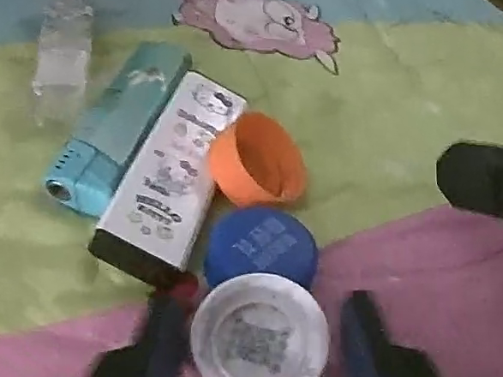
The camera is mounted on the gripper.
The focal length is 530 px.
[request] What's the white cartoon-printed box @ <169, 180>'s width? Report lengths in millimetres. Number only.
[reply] 25
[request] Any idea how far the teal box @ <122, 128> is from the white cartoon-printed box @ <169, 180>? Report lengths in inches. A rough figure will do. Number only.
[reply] 1
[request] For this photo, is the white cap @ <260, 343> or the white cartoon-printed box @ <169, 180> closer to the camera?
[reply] white cap
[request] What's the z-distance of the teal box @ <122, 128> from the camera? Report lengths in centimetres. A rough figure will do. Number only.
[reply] 16
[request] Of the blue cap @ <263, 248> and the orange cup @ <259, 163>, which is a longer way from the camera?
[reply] orange cup
